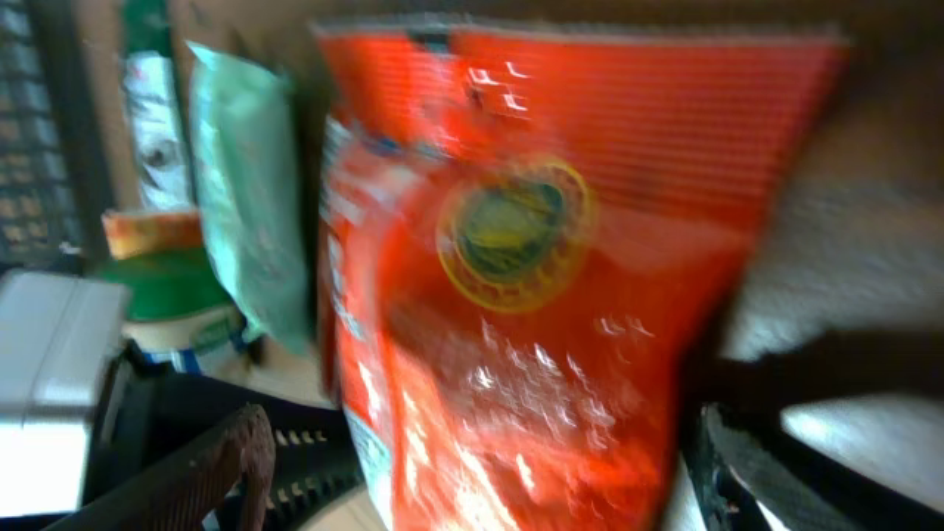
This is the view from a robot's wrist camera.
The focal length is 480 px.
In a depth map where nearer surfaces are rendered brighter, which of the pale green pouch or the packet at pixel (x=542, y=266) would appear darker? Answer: The pale green pouch
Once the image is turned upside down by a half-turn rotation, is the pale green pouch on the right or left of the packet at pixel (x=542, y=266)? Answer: Right
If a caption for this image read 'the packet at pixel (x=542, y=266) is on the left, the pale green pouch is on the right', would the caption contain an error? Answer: Yes
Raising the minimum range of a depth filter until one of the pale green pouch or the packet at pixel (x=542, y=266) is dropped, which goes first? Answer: The packet
